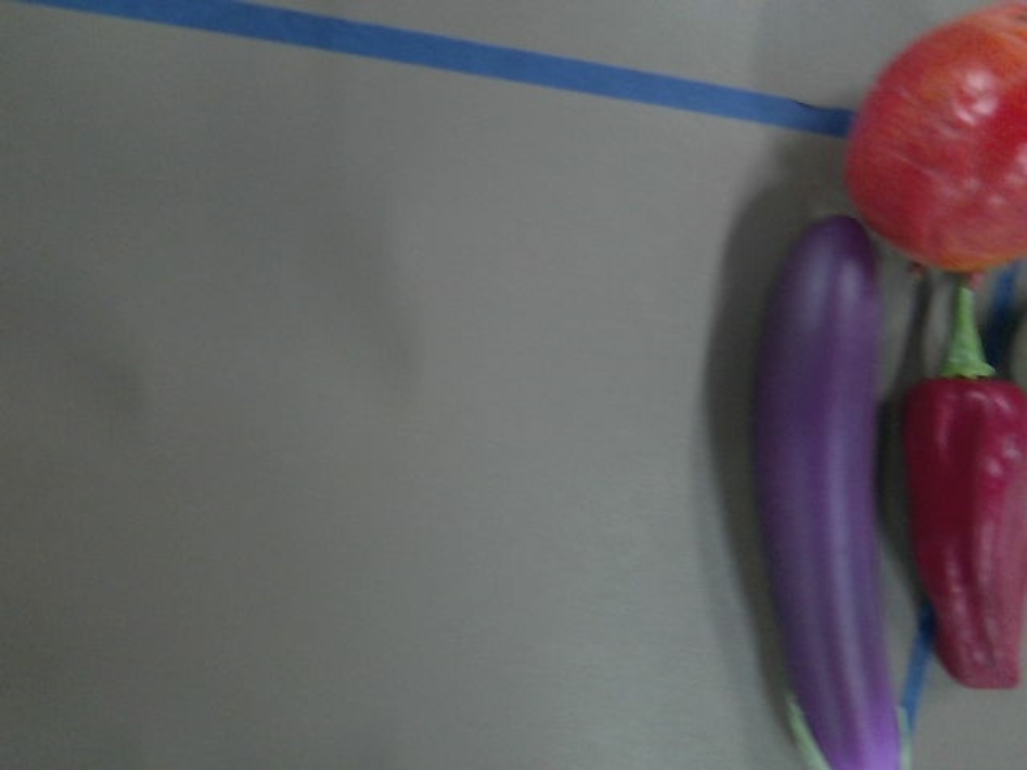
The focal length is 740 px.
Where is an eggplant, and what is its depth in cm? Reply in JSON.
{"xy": [814, 409], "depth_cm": 24.5}
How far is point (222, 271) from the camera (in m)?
0.237
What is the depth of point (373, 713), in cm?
27.1
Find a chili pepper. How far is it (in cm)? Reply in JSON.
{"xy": [965, 424], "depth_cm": 25.9}
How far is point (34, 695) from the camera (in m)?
0.251
